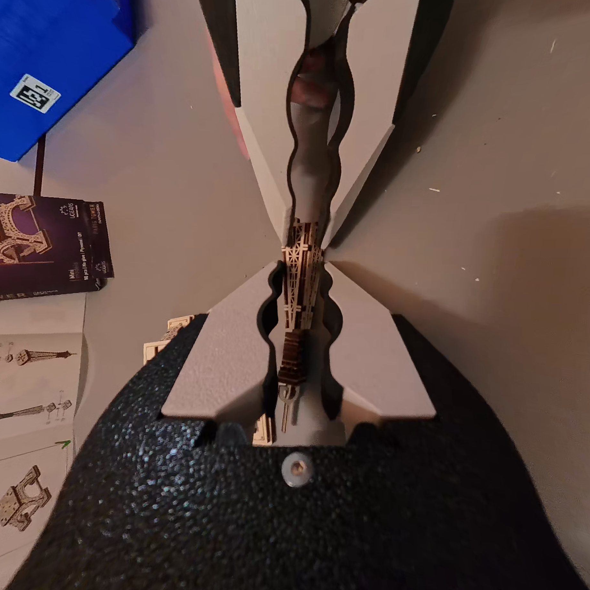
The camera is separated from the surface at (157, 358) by 7.9 centimetres.
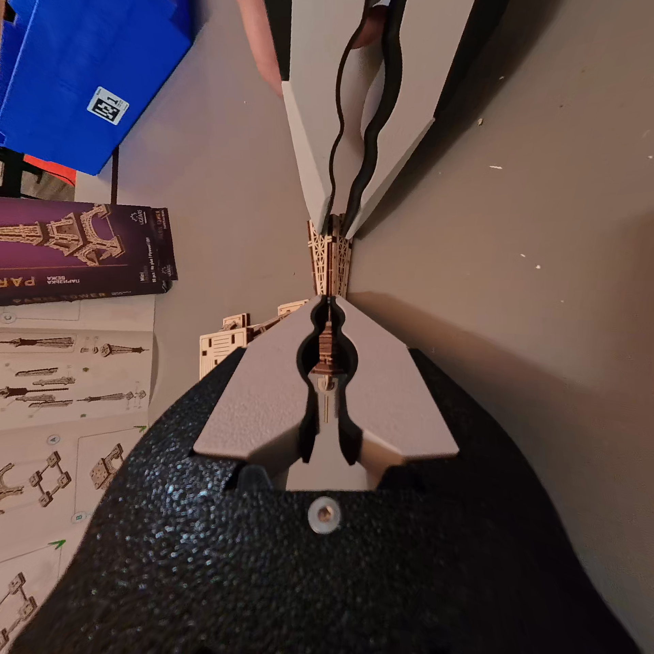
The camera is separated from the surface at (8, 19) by 131.9 centimetres.
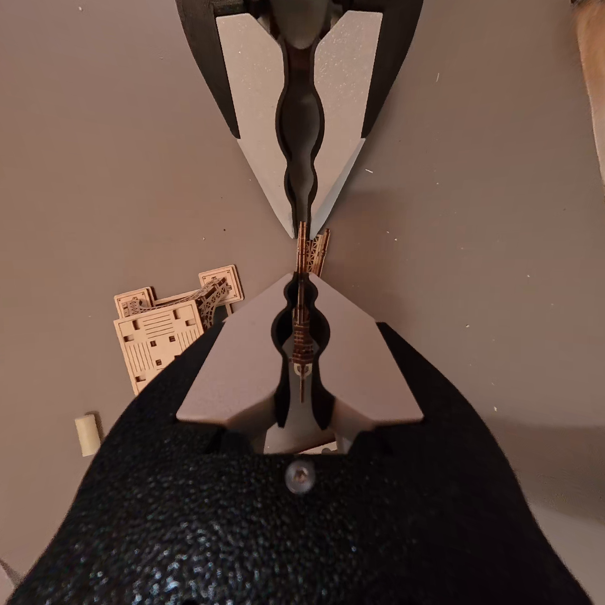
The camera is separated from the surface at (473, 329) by 18.2 centimetres.
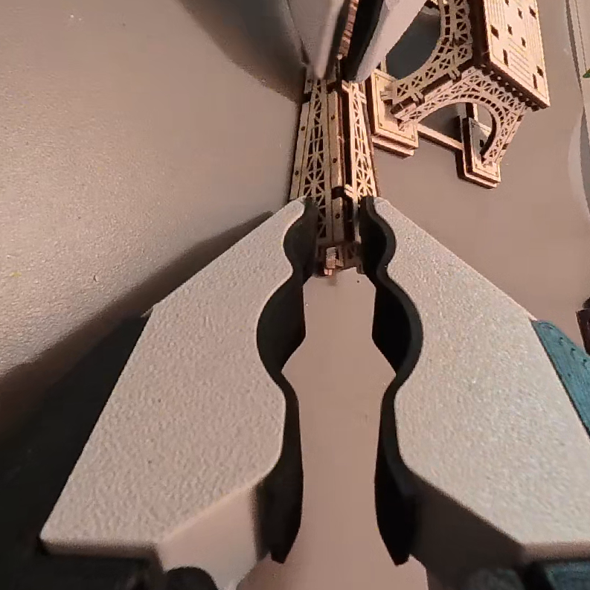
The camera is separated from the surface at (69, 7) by 12.6 centimetres.
